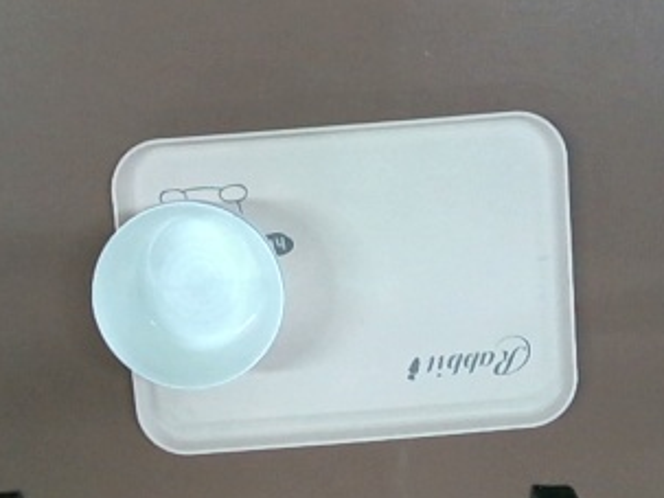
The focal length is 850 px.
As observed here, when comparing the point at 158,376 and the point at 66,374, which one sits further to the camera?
the point at 66,374

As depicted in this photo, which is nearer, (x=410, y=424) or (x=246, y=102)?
(x=246, y=102)

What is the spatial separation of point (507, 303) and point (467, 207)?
0.240ft

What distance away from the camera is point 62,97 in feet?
1.847

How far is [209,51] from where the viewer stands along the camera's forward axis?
55.7 cm

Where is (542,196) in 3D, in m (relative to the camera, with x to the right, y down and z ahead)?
(0.143, -0.036, 0.575)

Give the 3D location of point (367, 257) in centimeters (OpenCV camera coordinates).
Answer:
(2.4, 0.5, 58.4)

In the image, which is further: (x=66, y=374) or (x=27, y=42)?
(x=66, y=374)

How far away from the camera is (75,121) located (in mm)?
566

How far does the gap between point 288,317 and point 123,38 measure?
0.218m

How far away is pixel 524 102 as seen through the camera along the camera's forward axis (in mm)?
565

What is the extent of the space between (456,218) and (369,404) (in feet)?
0.474

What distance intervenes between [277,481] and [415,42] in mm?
321

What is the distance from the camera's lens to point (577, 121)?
567mm

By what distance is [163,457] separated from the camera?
24.12 inches

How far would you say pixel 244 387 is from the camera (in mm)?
602

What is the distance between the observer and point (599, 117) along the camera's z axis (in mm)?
567

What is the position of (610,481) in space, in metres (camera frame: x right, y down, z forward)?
(0.198, 0.165, 0.617)

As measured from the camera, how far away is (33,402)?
60.4 centimetres

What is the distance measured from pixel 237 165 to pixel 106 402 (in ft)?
0.628
